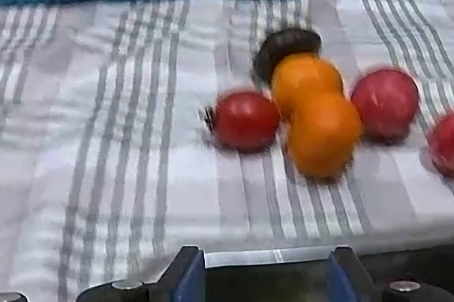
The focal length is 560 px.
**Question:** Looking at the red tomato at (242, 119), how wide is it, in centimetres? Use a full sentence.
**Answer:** The red tomato at (242, 119) has a width of 3.6 centimetres.

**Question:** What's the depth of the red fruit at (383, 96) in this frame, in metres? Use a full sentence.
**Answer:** The z-distance from the camera to the red fruit at (383, 96) is 0.300 metres.

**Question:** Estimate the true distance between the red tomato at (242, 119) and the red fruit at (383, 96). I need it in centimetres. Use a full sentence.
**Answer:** The distance of the red tomato at (242, 119) from the red fruit at (383, 96) is about 7.8 centimetres.

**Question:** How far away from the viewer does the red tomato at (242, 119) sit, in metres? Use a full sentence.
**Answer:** The estimated depth of the red tomato at (242, 119) from the camera is 0.287 metres.

